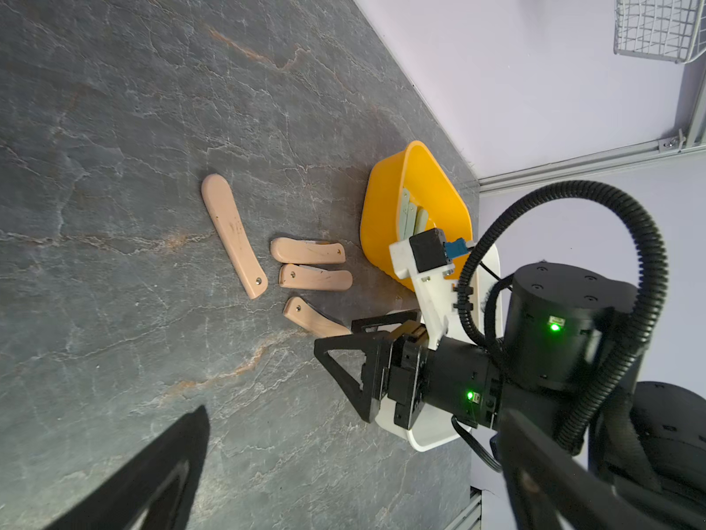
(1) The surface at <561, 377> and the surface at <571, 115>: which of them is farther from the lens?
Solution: surface at <571, 115>
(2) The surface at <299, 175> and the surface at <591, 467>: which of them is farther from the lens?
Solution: surface at <299, 175>
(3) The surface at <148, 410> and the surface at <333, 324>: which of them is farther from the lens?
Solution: surface at <333, 324>
